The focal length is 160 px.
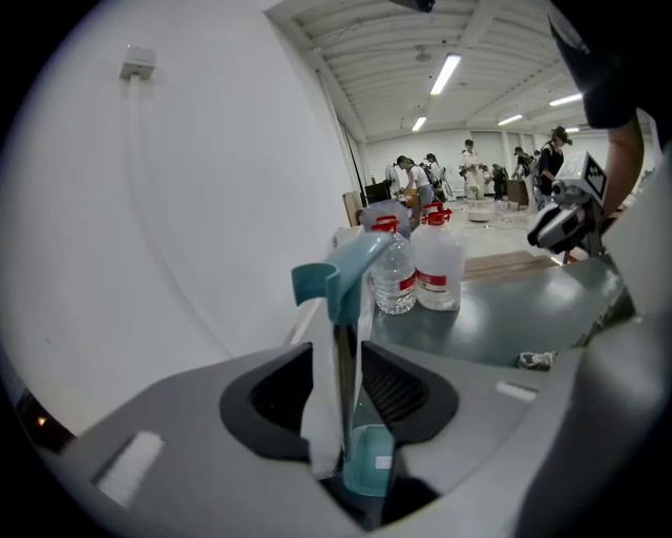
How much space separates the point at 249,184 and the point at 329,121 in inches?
62.67

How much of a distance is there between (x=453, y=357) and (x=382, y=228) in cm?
67.2

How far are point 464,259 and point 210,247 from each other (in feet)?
3.205

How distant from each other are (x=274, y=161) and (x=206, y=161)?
11.94 inches

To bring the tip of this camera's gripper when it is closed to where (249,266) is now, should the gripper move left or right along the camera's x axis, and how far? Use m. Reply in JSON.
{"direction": "left", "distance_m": 0.256}

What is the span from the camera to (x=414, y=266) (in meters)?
0.774

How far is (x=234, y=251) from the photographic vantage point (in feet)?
1.205

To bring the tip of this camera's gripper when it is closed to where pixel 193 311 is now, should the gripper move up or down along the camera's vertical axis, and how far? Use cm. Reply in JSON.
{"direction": "down", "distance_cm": 3.8}

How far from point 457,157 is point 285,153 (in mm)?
6052

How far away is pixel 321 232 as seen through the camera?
0.866 m

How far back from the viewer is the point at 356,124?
3277mm

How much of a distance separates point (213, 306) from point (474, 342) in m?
0.991

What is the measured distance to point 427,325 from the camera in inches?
29.54

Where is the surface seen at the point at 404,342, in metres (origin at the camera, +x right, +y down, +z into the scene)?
(0.330, 0.375, 0.717)

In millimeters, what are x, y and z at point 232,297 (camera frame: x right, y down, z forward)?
(-261, 76, 345)

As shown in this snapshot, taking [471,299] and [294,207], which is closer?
[294,207]

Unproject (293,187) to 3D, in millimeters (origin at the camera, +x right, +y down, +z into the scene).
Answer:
(-201, -354, 650)

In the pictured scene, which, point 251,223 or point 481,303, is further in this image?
point 481,303

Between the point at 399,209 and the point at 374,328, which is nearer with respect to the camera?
the point at 374,328

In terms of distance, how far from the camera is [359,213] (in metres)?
1.590

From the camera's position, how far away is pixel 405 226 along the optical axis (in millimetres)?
1488

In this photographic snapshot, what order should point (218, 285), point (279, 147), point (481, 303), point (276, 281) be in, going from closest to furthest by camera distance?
1. point (218, 285)
2. point (276, 281)
3. point (279, 147)
4. point (481, 303)

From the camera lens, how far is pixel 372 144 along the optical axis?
4514mm

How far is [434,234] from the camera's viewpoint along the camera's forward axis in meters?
0.662

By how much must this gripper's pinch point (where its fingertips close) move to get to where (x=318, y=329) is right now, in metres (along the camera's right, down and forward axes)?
(-0.051, 0.082, 0.219)

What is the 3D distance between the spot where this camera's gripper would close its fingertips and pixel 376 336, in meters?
0.785

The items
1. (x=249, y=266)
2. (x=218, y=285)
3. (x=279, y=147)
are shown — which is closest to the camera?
(x=218, y=285)
